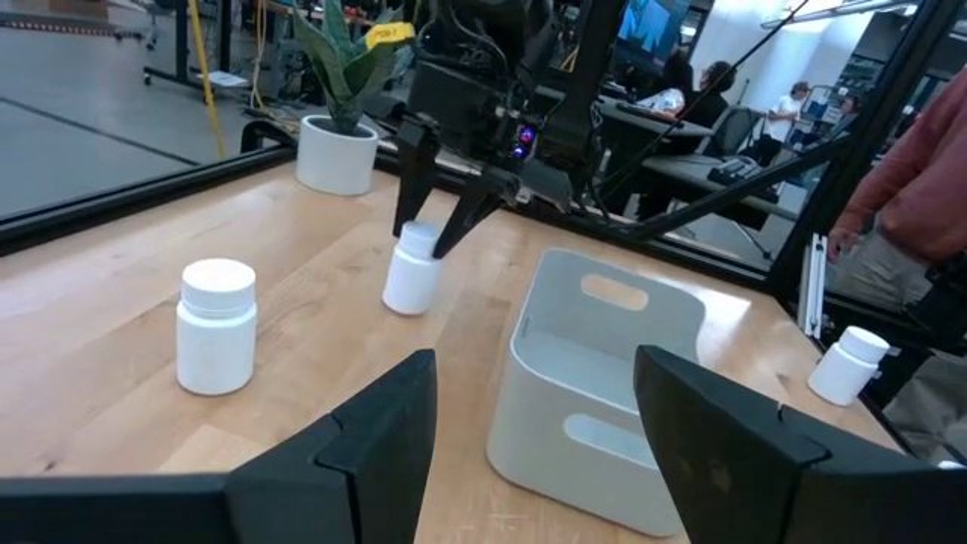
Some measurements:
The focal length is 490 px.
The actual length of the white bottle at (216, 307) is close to 0.080 m.
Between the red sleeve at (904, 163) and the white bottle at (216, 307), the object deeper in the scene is the red sleeve.
